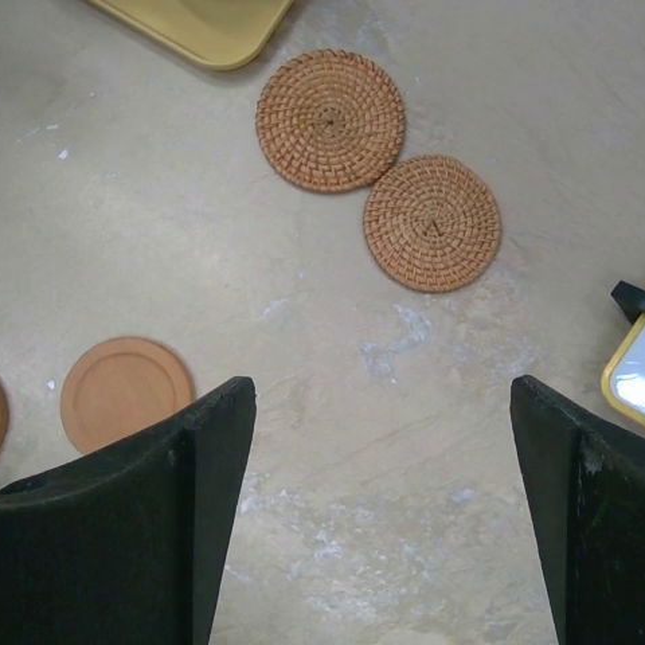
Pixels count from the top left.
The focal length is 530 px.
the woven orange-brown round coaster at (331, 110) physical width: 0.107 m
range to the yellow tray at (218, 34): 0.384 m
